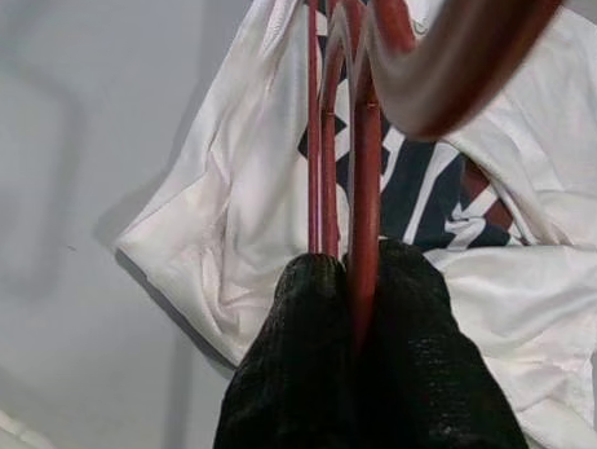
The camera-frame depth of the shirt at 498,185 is 34.5 cm.
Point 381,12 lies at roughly 7.1 cm from the camera.
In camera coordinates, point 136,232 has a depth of 21.7 cm.
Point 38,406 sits 18.2 cm from the camera.
